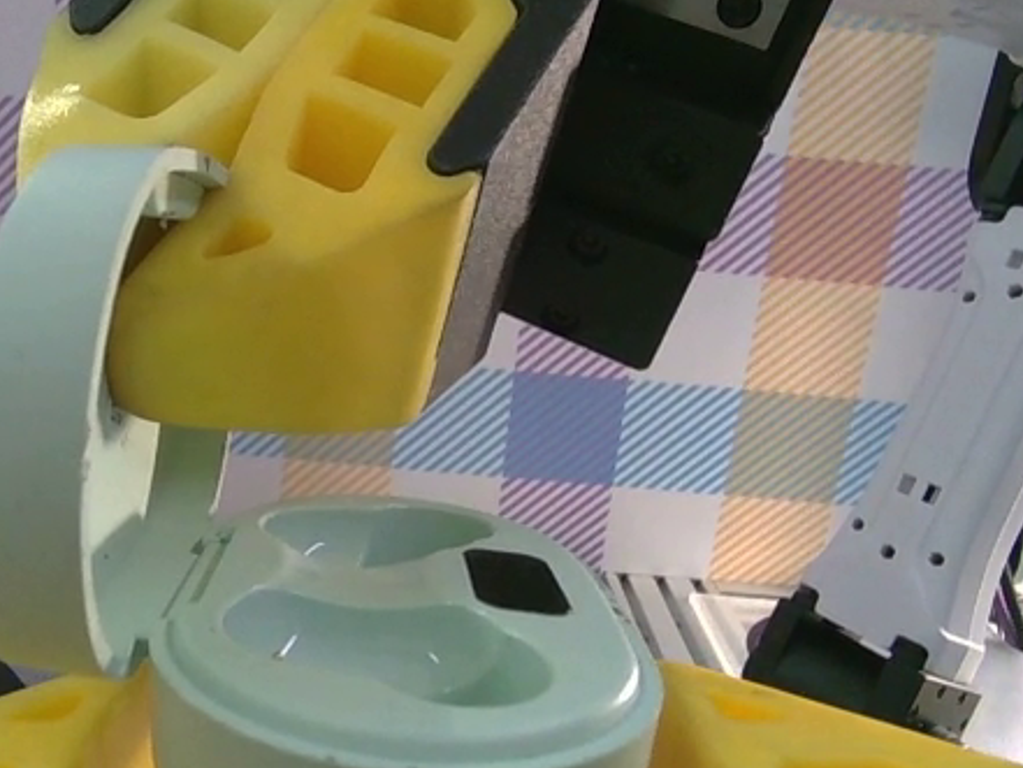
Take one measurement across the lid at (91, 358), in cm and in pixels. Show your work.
Physical size ≈ 4.4 cm
Endpoints: (91, 147), (91, 671)
Size in the image = 671 − 147 = 524 px
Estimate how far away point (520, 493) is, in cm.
72.6
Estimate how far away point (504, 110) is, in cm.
9.0
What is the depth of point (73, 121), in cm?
9.1
